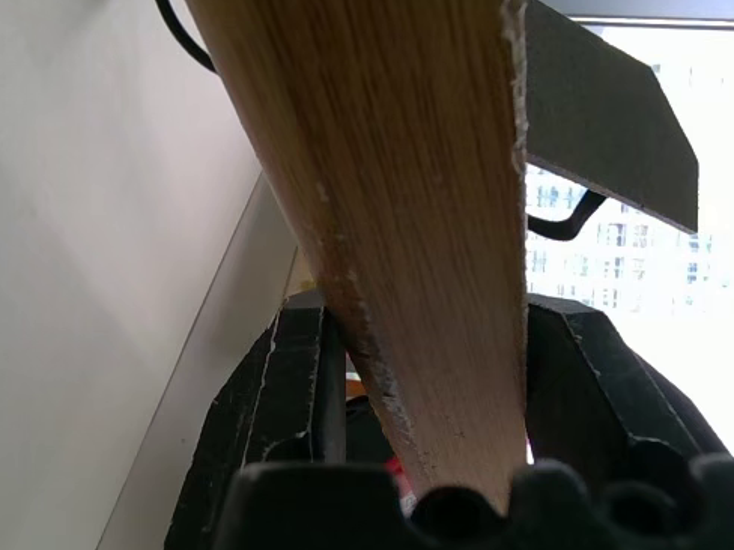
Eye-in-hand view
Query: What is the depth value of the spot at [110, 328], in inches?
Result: 11.2 in
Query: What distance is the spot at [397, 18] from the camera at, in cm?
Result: 5.8 cm
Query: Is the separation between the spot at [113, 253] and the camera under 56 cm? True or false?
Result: true
